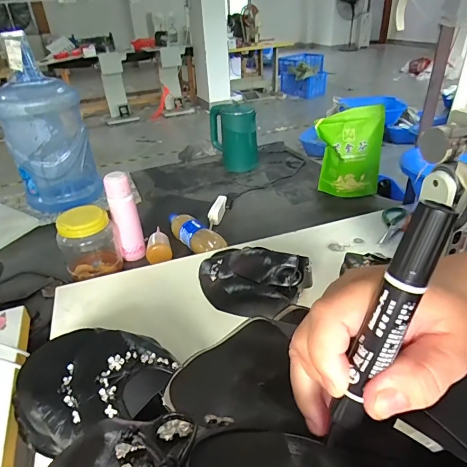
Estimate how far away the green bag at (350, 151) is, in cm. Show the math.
Endpoints: (351, 108), (351, 197)
True size ≈ 28.8 cm
Size in pixels = 197 - 108 = 89 px
Focal length ≈ 370 px
Distance from the camera = focal length × true size / size in pixels = 370 × 28.8 / 89 = 119.7 cm
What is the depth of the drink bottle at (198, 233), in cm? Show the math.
Endpoints: (171, 214), (223, 248)
True size ≈ 17.0 cm
Size in pixels = √((223 - 171)² + (248 - 214)²) = 62 px
Distance from the camera = focal length × true size / size in pixels = 370 × 17.0 / 62 = 101.5 cm
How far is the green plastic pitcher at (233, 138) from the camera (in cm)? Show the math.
Endpoints: (231, 103), (235, 172)
True size ≈ 27.4 cm
Size in pixels = √((235 - 231)² + (172 - 103)²) = 69 px
Distance from the camera = focal length × true size / size in pixels = 370 × 27.4 / 69 = 146.9 cm
